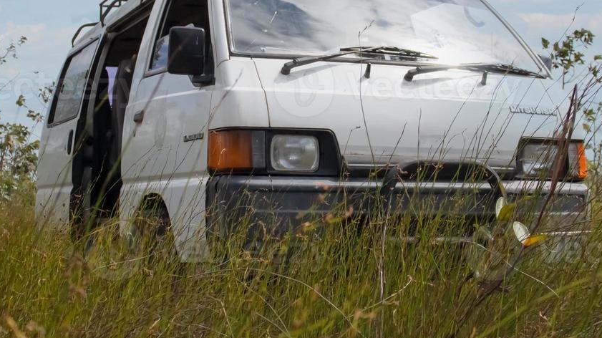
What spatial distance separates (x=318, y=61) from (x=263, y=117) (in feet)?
1.58

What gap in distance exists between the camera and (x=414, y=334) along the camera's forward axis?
288 centimetres

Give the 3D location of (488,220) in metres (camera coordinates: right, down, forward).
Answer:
(0.65, 0.18, 3.35)

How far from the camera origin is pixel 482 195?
161 inches

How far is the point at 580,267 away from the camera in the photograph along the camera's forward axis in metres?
3.34

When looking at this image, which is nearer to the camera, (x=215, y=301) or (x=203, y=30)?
(x=215, y=301)

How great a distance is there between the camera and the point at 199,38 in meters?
4.21

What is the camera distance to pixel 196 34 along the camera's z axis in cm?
419

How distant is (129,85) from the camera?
6365 mm

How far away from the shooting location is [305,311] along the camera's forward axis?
6.72ft

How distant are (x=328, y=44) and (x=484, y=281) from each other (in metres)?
2.16

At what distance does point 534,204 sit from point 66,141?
4243 millimetres

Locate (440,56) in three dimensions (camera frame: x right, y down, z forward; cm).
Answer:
(70, -56, 476)

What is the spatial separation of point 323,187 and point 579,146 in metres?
1.40

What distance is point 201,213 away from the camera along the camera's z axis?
4095 millimetres

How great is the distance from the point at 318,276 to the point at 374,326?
606mm

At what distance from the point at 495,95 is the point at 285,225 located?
49.5 inches

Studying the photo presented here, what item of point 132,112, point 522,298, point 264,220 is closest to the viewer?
point 522,298

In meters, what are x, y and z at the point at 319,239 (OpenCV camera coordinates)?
(0.07, 0.27, 3.70)

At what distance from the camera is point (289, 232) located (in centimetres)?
327

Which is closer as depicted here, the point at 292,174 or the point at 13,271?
the point at 13,271

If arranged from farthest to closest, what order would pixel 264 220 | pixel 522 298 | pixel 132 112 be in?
pixel 132 112
pixel 264 220
pixel 522 298

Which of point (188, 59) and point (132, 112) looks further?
point (132, 112)
